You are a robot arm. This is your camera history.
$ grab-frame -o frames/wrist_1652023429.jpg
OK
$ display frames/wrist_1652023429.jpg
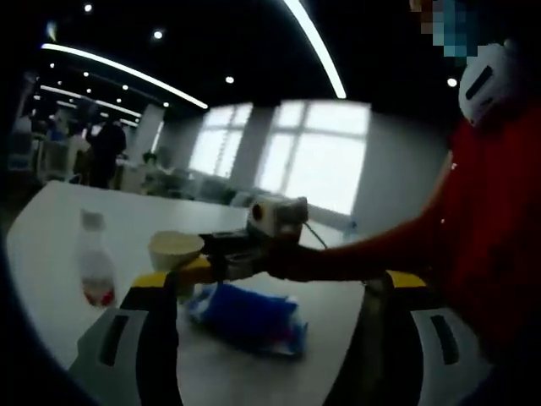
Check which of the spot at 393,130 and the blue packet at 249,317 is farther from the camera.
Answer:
The spot at 393,130.
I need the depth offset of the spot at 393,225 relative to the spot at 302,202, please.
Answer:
5.7 ft.
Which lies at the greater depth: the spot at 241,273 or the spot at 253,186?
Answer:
The spot at 253,186.
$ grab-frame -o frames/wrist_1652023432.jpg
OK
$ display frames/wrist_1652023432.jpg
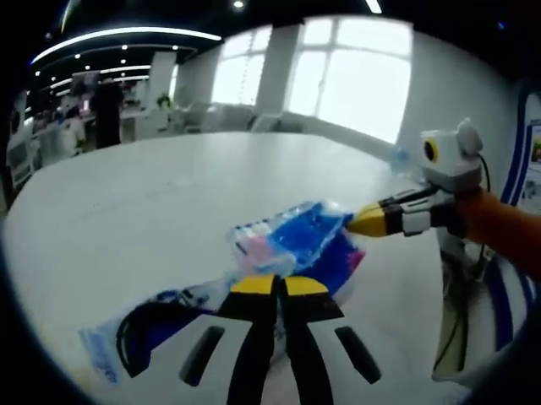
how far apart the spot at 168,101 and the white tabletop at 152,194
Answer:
10.2 ft.
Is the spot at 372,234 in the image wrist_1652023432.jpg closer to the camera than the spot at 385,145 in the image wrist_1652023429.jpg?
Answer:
Yes.
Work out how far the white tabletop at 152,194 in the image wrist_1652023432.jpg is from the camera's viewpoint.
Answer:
1.0 ft.
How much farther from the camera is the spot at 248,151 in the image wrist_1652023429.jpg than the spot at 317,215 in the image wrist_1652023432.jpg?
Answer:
10.4 ft.
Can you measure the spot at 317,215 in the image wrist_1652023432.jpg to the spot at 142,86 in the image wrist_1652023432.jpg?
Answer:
20.3 ft.
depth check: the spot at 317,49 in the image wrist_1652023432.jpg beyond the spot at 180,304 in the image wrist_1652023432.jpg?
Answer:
Yes.
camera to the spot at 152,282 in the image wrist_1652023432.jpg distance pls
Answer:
0.5 ft.
